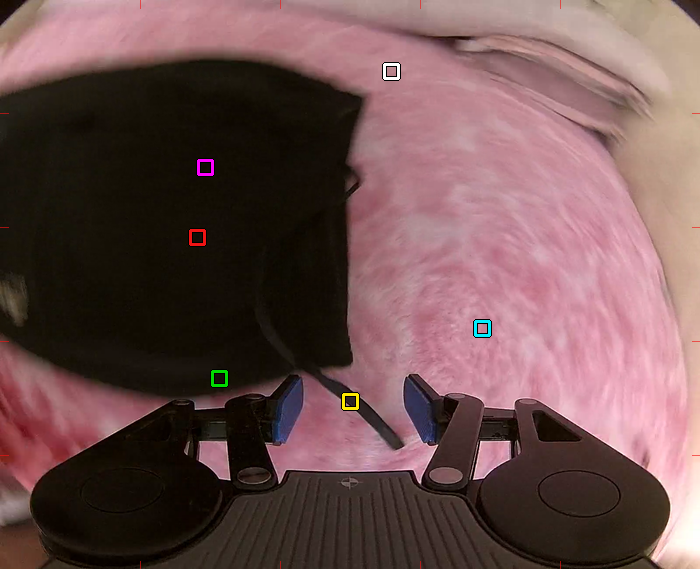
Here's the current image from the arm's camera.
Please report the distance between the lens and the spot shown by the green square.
7.0 inches.

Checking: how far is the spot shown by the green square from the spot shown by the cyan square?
8.1 inches.

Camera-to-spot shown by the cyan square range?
10.2 inches.

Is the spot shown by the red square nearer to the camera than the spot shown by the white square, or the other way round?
The spot shown by the red square.

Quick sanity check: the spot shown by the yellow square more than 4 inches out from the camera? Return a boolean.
True

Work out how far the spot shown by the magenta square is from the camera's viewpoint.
9.2 inches.

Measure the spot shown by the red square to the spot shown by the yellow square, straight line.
5.9 inches.

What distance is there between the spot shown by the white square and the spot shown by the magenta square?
16.3 inches.

